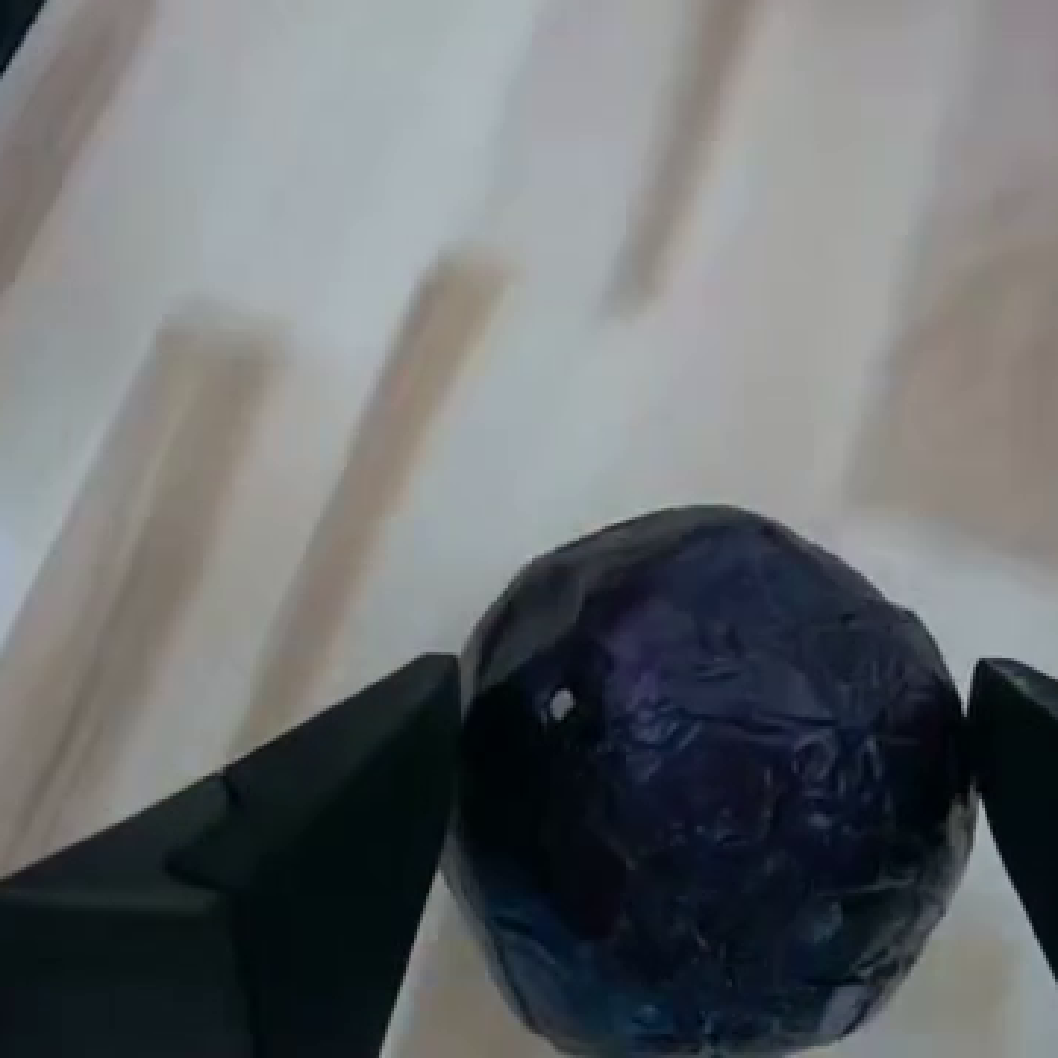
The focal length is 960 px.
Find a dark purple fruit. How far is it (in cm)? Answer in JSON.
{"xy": [709, 771], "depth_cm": 8.7}
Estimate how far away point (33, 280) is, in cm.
17.7
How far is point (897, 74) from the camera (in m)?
0.192
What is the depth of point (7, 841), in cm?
15.2
